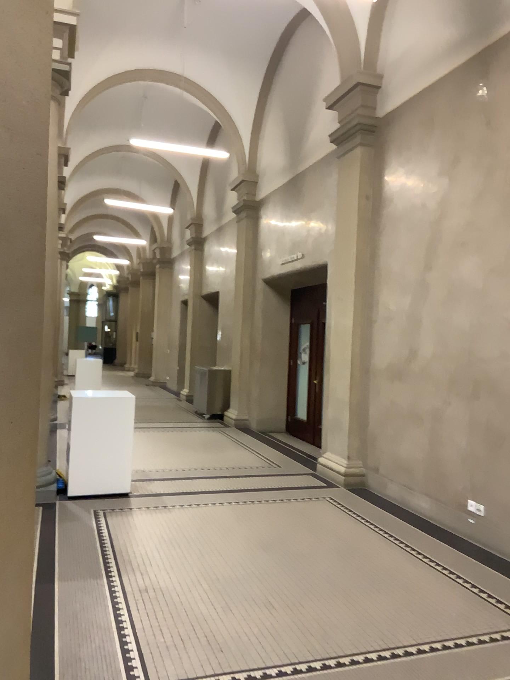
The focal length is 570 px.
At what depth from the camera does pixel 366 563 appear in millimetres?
4184

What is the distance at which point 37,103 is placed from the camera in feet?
5.29

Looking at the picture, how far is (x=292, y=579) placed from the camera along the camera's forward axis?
12.6 feet

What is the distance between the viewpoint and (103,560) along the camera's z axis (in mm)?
3988

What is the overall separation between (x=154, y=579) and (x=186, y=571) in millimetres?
247

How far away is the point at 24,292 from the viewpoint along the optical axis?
1.56 meters

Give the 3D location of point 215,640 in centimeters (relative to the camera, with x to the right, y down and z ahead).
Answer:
(-21, 164, 304)

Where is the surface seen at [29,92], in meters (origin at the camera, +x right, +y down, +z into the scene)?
(-0.62, -0.66, 1.58)

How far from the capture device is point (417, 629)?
323 cm

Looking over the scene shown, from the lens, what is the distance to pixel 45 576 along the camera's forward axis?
3.70m

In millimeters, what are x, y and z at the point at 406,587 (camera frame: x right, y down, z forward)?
(1018, 1699, 3803)

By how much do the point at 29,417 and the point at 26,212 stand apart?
56 centimetres

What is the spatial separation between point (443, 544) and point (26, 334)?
167 inches

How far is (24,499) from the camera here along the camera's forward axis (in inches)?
59.5

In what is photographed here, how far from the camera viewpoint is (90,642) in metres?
2.95
